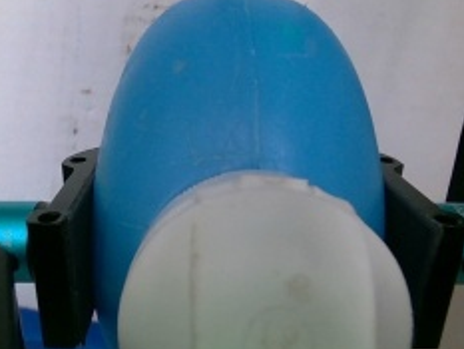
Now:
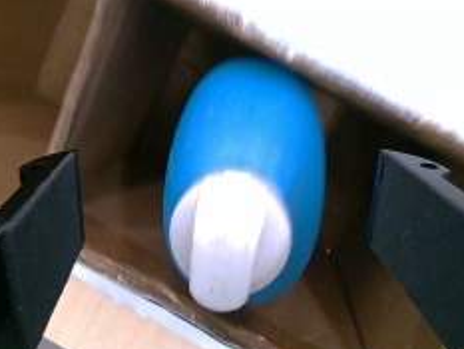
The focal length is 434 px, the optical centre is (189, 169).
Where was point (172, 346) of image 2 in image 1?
out of view
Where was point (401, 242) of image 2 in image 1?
on the gripper
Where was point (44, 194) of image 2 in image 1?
on the gripper
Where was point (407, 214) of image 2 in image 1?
on the gripper
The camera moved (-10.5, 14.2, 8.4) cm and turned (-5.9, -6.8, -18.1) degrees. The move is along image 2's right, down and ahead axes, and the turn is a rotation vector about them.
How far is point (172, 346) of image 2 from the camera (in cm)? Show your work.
Match in image 1: out of view, so can't triangulate
Depth: about 37.7 cm
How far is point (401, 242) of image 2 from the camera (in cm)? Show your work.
Match in image 1: it moves with the camera, so can't triangulate
Depth: about 9.5 cm
